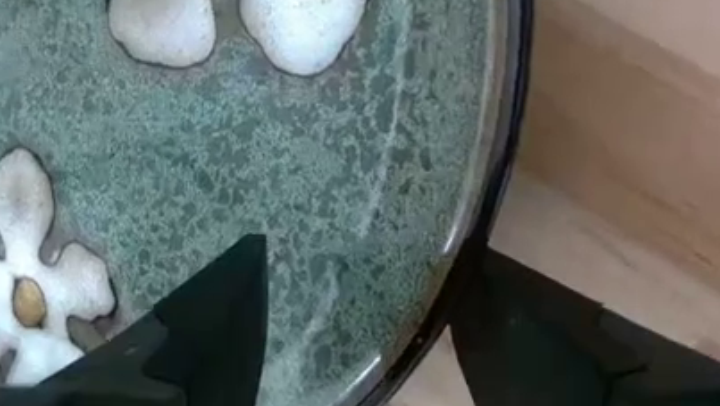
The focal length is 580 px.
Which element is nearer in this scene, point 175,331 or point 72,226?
point 175,331

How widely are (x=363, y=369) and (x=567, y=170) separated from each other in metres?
0.06

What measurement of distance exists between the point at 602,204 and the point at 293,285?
0.06 metres

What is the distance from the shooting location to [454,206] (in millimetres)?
113

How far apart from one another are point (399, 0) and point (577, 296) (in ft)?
0.20

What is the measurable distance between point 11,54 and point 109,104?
3.4 centimetres

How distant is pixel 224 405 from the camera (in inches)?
2.82

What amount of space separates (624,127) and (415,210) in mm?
40

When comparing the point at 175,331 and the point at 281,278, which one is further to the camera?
the point at 281,278

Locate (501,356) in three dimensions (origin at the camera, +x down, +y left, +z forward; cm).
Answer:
(2.2, -2.0, 8.6)

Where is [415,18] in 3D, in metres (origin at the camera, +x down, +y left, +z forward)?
(-0.034, -0.010, 0.107)

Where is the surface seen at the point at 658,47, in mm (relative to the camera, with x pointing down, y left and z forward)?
(-27, -51, 102)

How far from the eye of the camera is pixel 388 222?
0.383 feet

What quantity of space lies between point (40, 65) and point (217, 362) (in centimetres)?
10.8

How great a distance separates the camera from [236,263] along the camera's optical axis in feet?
0.29

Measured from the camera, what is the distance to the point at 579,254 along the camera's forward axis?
4.47 inches

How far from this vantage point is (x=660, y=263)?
10.9cm

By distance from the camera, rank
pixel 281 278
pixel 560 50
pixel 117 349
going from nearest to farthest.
pixel 117 349 < pixel 560 50 < pixel 281 278

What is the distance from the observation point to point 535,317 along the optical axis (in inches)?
3.00

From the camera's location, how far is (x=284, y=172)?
0.12m

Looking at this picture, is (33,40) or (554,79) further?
(33,40)

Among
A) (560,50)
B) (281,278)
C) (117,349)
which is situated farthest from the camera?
(281,278)

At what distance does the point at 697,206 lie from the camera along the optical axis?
105 millimetres
